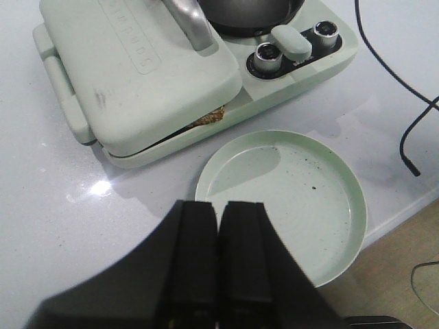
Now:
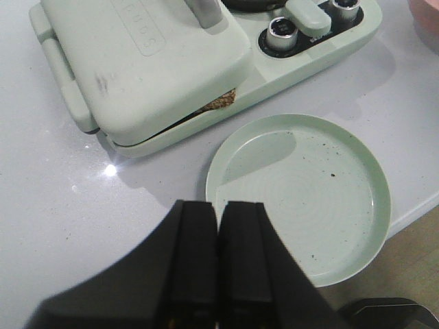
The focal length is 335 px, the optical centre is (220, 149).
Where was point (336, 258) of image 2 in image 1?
[316, 265]
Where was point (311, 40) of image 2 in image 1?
[294, 63]
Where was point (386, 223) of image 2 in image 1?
[362, 233]
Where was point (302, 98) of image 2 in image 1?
[287, 116]
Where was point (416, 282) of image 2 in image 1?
[400, 300]
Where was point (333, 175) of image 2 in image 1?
[313, 187]
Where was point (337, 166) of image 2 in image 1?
[317, 179]
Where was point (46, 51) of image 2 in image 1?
[48, 68]
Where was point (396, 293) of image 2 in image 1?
[381, 311]
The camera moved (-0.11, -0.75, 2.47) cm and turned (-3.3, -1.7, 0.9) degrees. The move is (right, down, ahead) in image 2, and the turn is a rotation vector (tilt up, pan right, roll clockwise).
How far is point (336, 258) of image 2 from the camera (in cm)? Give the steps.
Same point in image 1: (316, 265)
Lens distortion: small
With the camera's turn undone = (316, 265) rotated by (3.3, 1.7, -0.9) degrees = (327, 243)
Parallax in y = 243 - 258 = -15 px
Pixels from centre = 243 - 149 = 94 px
Depth = (focal length · move down - pixels from centre · move ahead) / parallax = (335 · (-0.75) - 94 · 2.47) / (-15) = (-251.25 - 232.18) / (-15) = -483.43 / (-15) = 32.2 cm
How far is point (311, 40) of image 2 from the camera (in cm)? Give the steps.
Same point in image 1: (294, 63)
Lens distortion: small
With the camera's turn undone = (294, 63) rotated by (3.3, 1.7, -0.9) degrees = (304, 40)
Parallax in x = 304 - 311 = -7 px, too small to triangulate
Depth by eye ≈ 38.0 cm
